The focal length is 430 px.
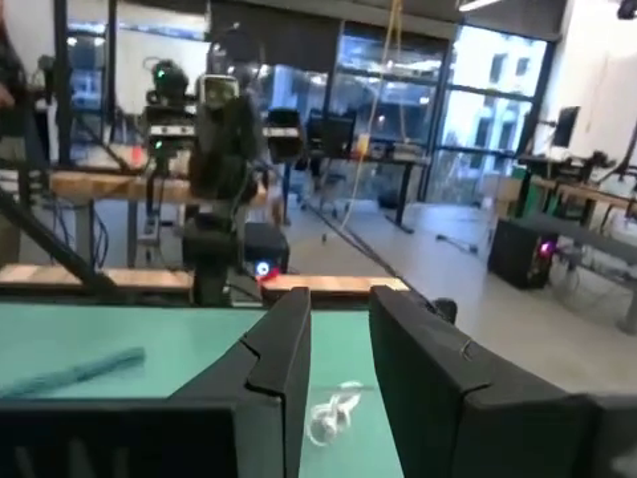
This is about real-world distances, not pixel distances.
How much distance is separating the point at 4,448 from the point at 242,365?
0.03 m

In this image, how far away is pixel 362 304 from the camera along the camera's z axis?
75.4 cm

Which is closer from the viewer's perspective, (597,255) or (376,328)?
(376,328)

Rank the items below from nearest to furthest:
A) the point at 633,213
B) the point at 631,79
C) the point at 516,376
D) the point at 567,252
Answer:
the point at 516,376 → the point at 633,213 → the point at 567,252 → the point at 631,79

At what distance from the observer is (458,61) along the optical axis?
14.860ft

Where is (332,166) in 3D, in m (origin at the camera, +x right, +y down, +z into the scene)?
(0.135, -0.720, 4.293)

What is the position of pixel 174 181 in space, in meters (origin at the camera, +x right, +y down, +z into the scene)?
(-0.520, -0.209, 1.541)

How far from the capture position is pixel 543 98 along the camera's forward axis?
480.7cm

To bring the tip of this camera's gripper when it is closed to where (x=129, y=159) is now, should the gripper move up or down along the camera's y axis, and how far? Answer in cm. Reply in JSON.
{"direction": "up", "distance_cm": 34.1}

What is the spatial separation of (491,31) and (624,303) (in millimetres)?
3007

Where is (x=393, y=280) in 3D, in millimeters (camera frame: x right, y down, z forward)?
(152, 85, 881)

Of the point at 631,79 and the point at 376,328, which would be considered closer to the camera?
the point at 376,328

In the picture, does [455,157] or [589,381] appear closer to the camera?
[589,381]

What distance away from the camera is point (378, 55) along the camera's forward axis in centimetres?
426.1

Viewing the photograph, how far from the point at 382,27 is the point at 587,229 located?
102.52 inches

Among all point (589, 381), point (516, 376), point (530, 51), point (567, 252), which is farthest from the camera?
point (530, 51)

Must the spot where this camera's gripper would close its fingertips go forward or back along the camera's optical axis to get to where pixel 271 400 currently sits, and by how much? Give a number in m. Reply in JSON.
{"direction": "back", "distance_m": 0.056}

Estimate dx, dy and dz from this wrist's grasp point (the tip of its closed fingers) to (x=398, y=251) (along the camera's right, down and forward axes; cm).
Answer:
(67.8, 8.9, 361.4)

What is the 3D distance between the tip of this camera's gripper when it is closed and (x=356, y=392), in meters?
0.44

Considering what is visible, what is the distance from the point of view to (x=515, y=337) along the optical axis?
8.237 ft

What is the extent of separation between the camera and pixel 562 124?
3709 mm

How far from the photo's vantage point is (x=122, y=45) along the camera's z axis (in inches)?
144.77

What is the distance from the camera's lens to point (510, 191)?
423.1 centimetres

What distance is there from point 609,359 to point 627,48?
3.17 metres

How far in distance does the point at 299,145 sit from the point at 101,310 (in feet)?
1.24

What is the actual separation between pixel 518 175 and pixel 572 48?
160.4 centimetres

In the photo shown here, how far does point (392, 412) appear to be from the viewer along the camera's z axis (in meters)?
0.09
